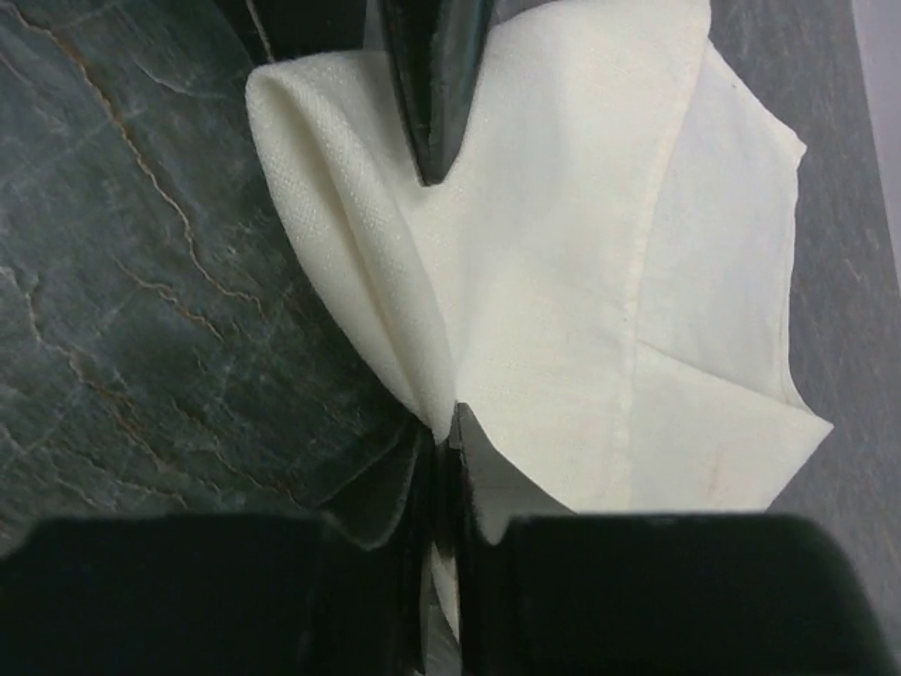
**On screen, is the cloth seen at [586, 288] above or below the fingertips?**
above

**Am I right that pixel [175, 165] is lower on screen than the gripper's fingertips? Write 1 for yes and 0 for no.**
0

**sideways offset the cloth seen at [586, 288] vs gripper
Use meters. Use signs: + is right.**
0.052

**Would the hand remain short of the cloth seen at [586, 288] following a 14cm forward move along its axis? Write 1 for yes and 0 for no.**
0

